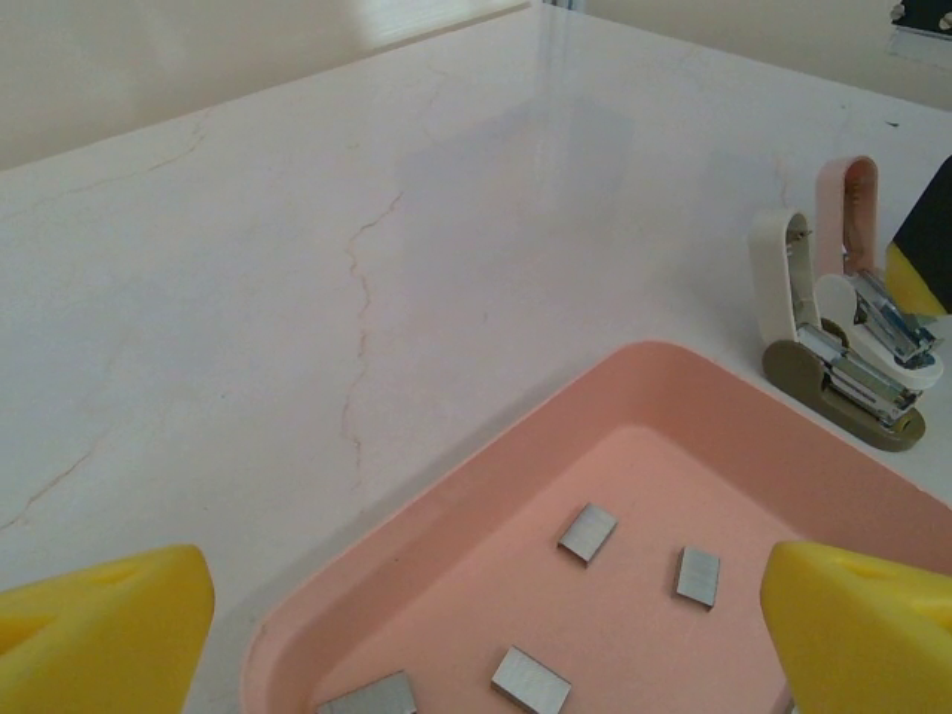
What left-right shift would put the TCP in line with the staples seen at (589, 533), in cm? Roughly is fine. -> Right by 4 cm.
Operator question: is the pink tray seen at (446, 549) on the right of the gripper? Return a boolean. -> False
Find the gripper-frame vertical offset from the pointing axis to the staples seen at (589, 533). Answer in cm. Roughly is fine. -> Down by 7 cm.
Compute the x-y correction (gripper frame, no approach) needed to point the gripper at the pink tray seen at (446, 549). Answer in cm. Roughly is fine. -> Left by 1 cm, then down by 7 cm.
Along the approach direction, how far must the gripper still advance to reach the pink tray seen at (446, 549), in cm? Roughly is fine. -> 8 cm.
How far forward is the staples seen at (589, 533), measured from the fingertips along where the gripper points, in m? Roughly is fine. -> 0.09 m.
